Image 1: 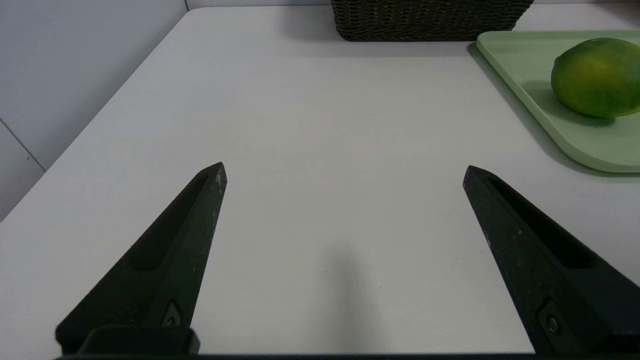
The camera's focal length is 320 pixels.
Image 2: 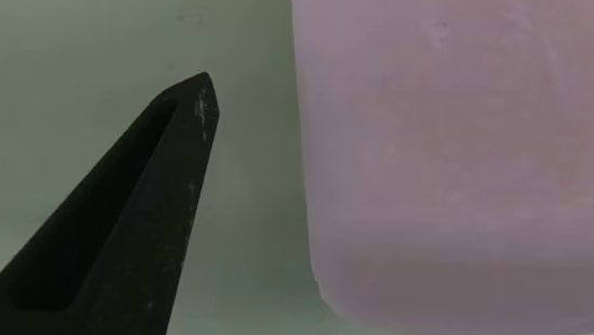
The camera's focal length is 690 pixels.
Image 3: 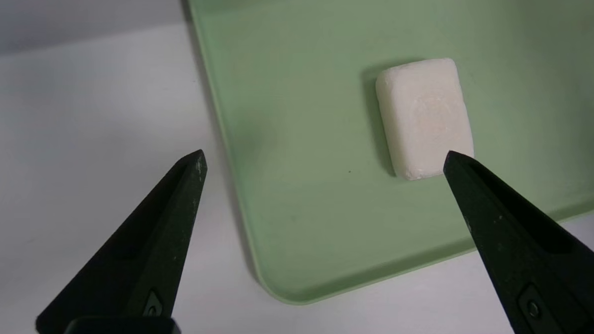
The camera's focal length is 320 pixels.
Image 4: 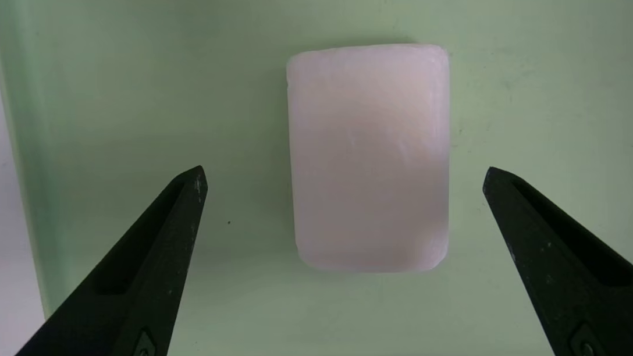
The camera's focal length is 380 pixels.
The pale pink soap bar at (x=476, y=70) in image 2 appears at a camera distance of 10.5 centimetres.
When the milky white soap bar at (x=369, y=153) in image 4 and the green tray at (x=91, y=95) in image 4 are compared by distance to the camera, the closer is the milky white soap bar.
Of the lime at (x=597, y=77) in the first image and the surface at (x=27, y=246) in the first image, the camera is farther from the lime at (x=597, y=77) in the first image.
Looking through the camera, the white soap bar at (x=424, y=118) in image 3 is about 23.5 centimetres away.
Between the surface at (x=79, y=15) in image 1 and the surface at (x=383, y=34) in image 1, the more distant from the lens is the surface at (x=383, y=34) in image 1.
